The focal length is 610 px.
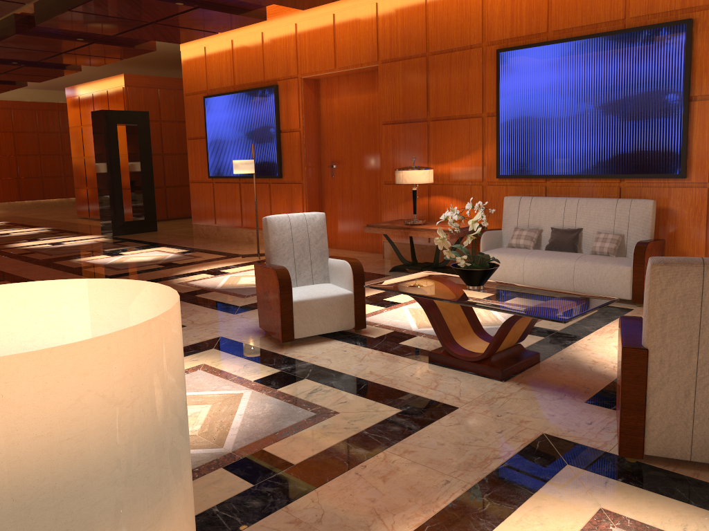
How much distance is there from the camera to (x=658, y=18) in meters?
5.83

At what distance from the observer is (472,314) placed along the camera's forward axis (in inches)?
177

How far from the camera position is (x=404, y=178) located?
23.3 ft

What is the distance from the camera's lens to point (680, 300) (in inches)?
98.9

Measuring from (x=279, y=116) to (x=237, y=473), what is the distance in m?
7.52

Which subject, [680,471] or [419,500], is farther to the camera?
[680,471]

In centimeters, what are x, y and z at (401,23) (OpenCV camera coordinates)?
(61, -279, 784)

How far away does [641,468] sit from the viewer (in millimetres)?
2737

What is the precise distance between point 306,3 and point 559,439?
6.05 metres

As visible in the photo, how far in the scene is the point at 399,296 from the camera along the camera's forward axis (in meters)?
6.26

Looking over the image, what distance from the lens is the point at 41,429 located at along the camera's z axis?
1.59ft

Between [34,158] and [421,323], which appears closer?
[421,323]

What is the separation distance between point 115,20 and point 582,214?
6263mm

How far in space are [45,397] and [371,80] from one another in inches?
341

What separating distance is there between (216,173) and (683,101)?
7583 mm

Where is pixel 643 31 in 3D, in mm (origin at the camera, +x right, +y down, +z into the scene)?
(2763, -2005, 5864)

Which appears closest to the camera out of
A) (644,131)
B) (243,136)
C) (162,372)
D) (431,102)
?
(162,372)

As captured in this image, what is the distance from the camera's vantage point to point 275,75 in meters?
9.61

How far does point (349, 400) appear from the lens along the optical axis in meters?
3.60

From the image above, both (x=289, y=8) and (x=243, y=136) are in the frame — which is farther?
(x=243, y=136)

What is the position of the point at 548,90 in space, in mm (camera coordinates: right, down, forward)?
(2075, -1611, 6577)

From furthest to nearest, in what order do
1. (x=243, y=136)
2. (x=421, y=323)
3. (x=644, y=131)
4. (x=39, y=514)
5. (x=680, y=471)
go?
(x=243, y=136)
(x=644, y=131)
(x=421, y=323)
(x=680, y=471)
(x=39, y=514)

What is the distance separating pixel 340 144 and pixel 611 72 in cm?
426
